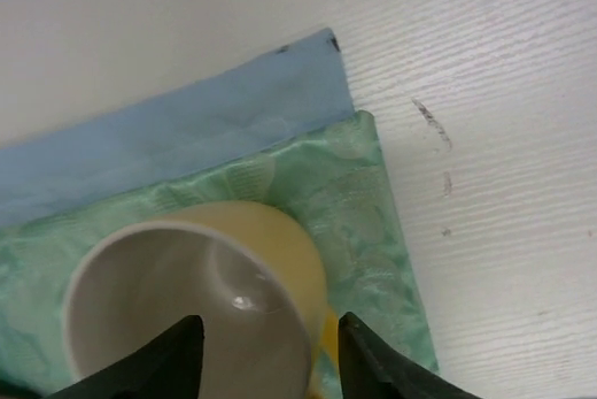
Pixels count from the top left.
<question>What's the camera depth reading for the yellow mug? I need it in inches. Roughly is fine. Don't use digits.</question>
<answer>nine inches</answer>
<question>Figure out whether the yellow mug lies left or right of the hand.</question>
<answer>left</answer>
